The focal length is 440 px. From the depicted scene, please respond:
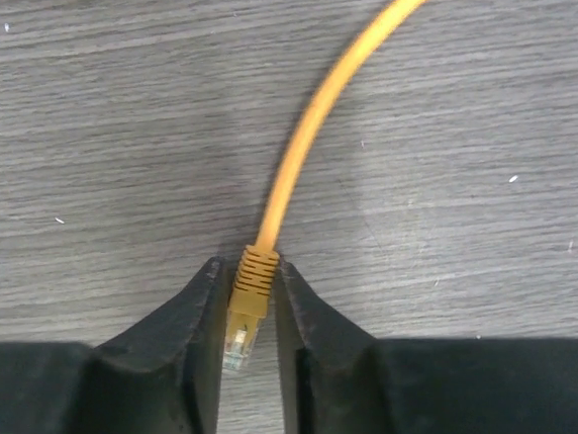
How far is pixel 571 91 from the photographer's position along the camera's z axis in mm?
150

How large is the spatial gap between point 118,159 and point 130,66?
0.030m

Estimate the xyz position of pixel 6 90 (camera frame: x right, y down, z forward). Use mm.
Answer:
(-90, -40, 133)

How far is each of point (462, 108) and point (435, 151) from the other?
0.053 ft

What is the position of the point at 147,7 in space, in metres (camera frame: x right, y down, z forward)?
(-0.044, -0.065, 0.133)

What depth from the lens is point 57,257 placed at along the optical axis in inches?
5.62

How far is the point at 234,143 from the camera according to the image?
0.142 m

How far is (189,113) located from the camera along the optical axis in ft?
0.457

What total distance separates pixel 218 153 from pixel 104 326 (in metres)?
0.072

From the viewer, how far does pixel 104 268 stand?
145 millimetres

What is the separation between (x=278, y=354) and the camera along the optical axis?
0.509 ft

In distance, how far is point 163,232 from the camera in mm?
145

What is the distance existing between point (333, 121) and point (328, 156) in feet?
0.037

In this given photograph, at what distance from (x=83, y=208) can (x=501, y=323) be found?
0.498ft

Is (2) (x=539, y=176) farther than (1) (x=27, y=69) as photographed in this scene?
Yes

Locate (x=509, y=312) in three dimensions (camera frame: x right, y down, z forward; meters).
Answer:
(0.079, 0.034, 0.161)

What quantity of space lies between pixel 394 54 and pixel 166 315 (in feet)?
0.351

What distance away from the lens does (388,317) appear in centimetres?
15.7

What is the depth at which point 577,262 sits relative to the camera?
161mm
